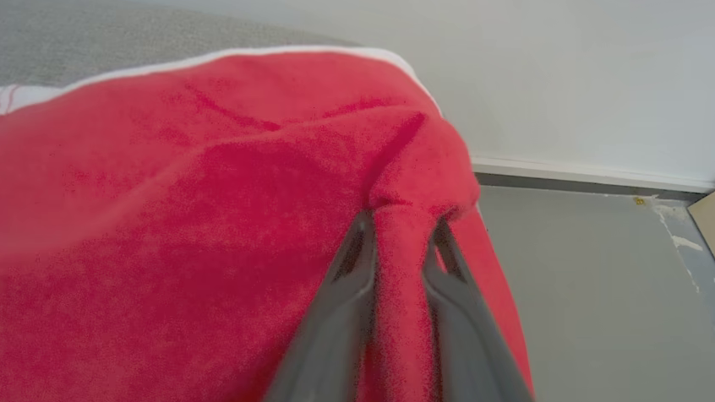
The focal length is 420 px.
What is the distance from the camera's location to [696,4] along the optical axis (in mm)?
371

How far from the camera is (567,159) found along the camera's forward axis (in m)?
0.57

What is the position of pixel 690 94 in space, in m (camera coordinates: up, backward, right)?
(0.136, -0.466, 0.418)

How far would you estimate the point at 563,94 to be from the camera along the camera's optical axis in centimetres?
47.0

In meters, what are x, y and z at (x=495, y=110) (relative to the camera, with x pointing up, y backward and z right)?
(0.113, -0.493, 0.170)

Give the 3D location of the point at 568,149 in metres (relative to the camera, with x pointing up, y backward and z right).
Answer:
(0.074, -0.553, 0.298)

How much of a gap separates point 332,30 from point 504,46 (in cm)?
17.7

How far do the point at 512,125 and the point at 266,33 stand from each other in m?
0.31

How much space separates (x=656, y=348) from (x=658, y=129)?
0.983ft

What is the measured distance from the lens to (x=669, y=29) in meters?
0.40

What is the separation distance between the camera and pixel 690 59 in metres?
0.42

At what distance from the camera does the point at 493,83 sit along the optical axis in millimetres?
458

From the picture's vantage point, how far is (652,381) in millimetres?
471

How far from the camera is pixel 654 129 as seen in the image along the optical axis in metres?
0.52

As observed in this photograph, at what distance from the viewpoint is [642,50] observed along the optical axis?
0.42 m
